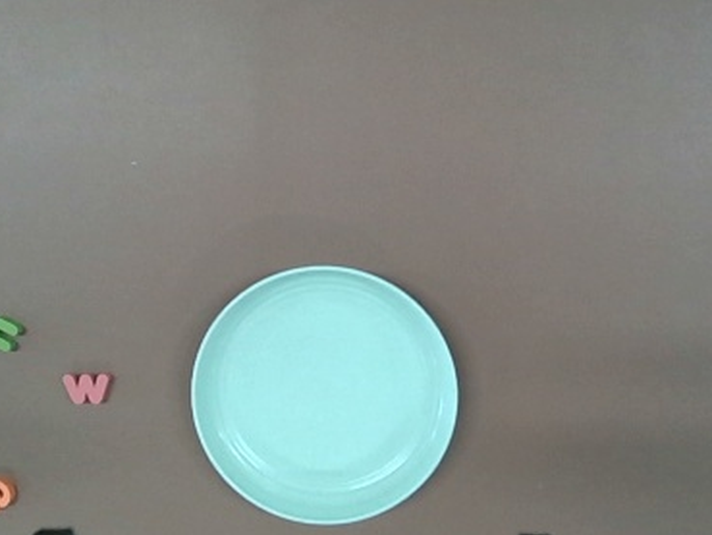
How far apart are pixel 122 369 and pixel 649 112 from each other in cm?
44.0

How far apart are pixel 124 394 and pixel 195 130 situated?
21.4cm

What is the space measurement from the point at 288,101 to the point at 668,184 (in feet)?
0.932

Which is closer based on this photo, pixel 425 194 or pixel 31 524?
pixel 425 194

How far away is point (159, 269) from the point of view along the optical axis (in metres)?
0.570

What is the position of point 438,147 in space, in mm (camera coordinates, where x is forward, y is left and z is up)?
(549, -61, 87)

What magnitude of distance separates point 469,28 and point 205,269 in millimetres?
263

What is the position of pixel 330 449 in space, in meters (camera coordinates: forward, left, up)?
(0.576, 0.019, -0.140)

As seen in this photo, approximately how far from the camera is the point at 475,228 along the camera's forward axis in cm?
55.5

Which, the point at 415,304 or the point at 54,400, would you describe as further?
the point at 54,400

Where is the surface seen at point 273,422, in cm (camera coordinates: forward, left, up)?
(57.5, 6.4, -11.9)

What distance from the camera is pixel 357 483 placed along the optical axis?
1.886 ft

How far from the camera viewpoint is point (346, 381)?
569mm

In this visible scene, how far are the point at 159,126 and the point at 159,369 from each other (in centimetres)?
18.6

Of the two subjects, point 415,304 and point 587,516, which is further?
point 587,516

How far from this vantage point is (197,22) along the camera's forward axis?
546 millimetres

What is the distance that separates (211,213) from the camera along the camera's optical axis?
0.563 m

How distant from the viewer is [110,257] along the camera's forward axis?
57.1cm

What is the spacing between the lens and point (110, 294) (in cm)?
57.4

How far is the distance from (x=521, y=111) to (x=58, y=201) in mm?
353

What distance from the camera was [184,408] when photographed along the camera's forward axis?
22.98 inches
